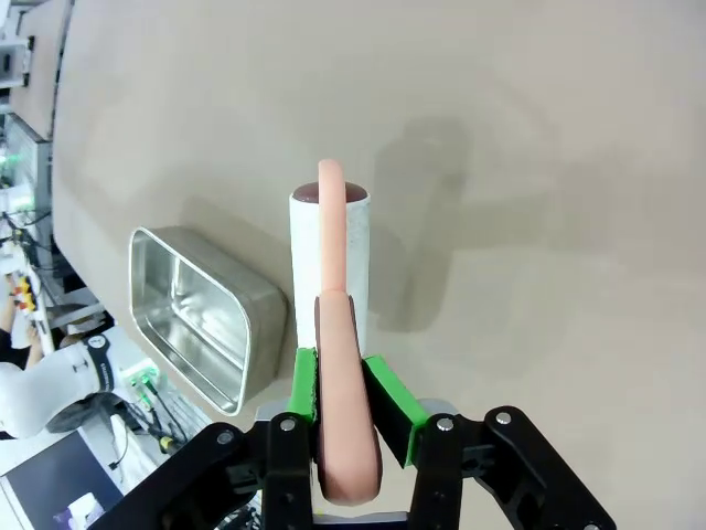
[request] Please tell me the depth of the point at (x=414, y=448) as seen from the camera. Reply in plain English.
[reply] 11.1 cm.
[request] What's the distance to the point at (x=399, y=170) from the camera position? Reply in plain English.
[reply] It's 25.6 cm away.
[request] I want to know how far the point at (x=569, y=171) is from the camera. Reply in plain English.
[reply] The depth is 19.9 cm.
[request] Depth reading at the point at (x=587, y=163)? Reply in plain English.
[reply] It's 19.2 cm away.
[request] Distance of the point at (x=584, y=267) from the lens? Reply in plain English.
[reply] Looks like 20.6 cm.
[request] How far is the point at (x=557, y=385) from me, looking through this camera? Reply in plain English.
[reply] That's 22.8 cm.
